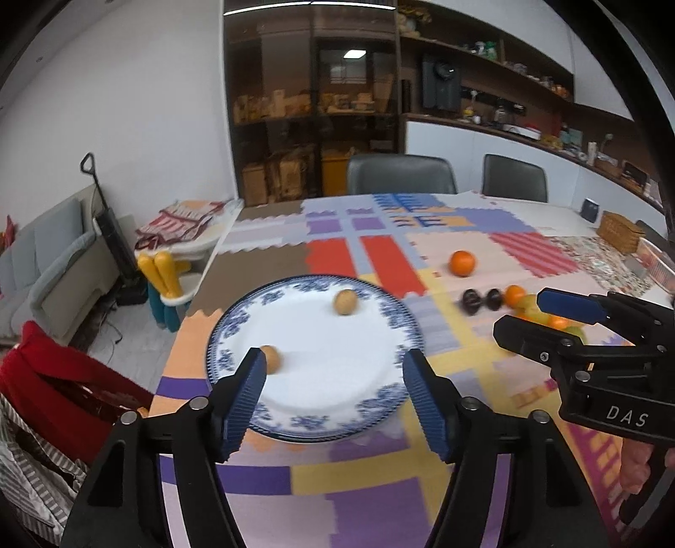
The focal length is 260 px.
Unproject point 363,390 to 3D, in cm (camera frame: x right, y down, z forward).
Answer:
(2.5, 8.9, 21.0)

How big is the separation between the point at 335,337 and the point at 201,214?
1277 millimetres

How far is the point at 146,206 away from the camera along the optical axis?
1.364m

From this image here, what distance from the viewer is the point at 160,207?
1.397 m

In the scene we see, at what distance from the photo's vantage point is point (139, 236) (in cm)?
107.1

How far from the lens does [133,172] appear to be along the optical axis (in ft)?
3.941

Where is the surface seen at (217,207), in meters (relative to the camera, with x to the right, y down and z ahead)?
(-0.648, -0.439, 1.279)

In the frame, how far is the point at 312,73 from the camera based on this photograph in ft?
2.921

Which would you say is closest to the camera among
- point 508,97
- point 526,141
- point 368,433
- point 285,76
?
point 368,433

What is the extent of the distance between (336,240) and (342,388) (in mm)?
293

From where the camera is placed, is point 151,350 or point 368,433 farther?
point 151,350

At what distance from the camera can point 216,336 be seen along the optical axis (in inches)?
9.93

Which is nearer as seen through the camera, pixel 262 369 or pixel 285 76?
pixel 262 369

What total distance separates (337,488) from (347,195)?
69.7 cm

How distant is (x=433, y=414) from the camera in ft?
0.252

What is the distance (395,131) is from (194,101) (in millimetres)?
1170

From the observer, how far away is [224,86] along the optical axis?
2.774 ft

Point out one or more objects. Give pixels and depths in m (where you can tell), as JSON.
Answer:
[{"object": "wicker box", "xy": [620, 231]}, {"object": "blue-and-white plate", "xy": [321, 417], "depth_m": 0.186}]
